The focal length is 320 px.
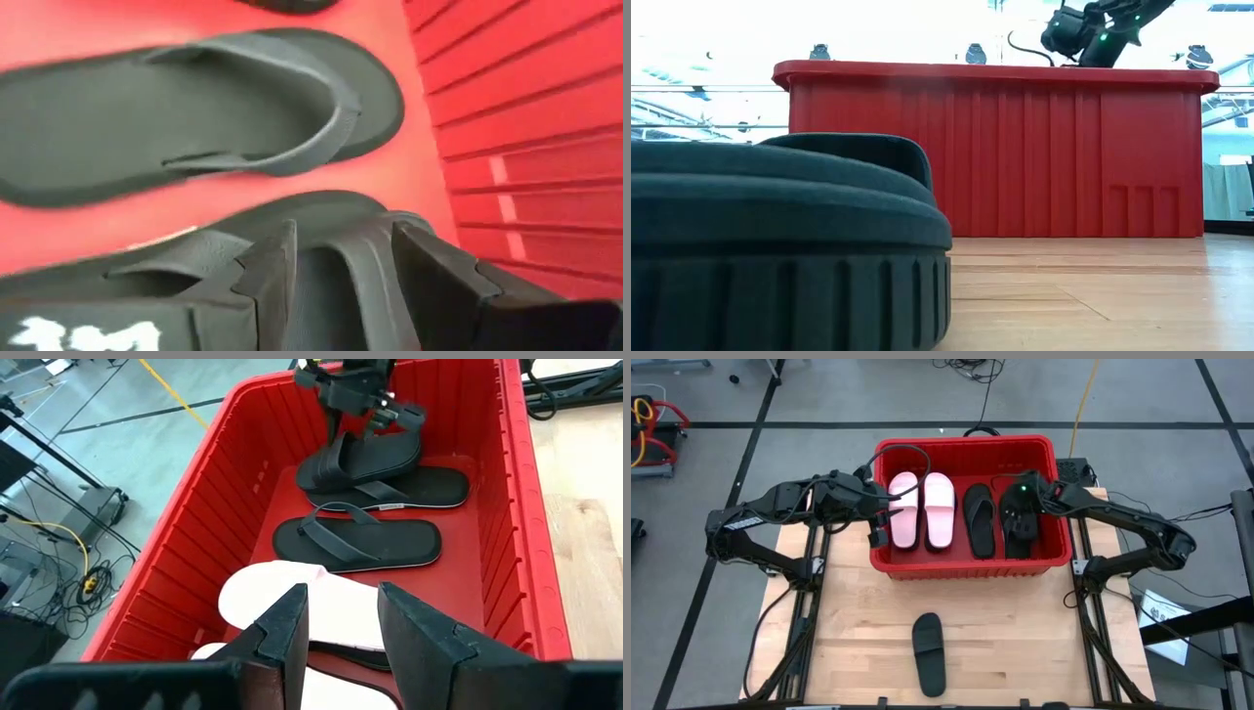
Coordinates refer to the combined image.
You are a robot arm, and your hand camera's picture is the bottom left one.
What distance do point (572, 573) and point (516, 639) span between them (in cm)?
24.7

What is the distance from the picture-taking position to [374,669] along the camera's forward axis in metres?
0.43

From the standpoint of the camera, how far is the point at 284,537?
59.0cm

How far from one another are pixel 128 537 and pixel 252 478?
2.04m

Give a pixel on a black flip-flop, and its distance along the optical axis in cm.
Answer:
(427,488), 54.5 cm

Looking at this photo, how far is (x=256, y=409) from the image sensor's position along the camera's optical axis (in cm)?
58.8

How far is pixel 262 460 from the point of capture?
2.121ft

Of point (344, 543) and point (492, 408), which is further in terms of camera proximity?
point (344, 543)

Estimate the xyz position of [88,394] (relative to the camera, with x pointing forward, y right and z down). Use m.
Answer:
(4.147, -3.010, -1.899)

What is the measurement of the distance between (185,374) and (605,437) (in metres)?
3.88

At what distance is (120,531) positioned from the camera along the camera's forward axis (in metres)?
2.32

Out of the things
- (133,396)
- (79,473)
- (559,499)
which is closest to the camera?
(559,499)

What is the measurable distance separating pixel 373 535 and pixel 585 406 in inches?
17.54

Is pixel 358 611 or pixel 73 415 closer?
pixel 358 611

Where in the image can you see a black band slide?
[365,456]

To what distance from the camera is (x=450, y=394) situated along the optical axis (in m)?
0.48

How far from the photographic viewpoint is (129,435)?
10.421ft

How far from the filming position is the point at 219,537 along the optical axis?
52.6cm

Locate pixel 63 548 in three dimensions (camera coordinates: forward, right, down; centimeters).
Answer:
(237.9, -191.9, 8.6)
